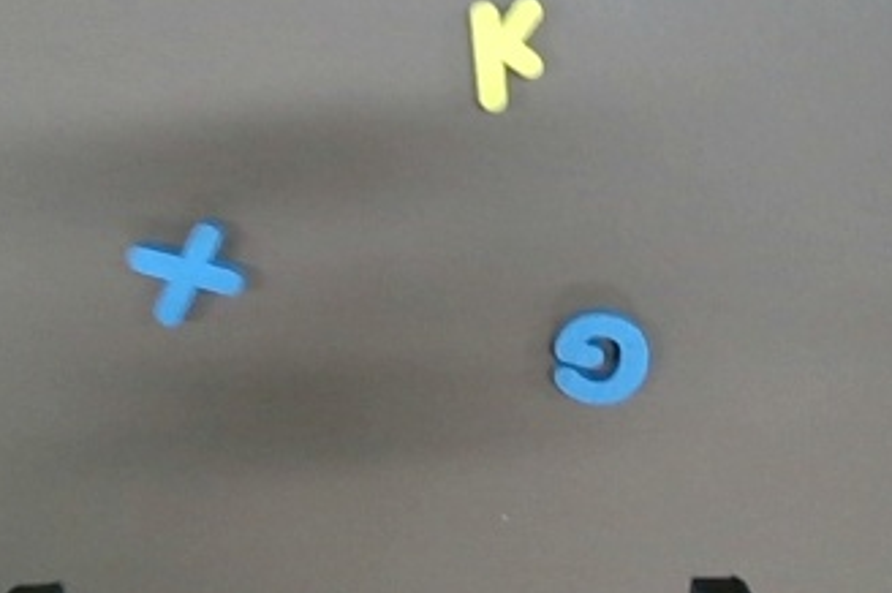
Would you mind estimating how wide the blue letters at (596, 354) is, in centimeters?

3.1 cm.

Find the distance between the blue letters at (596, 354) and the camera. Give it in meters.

0.350 m.

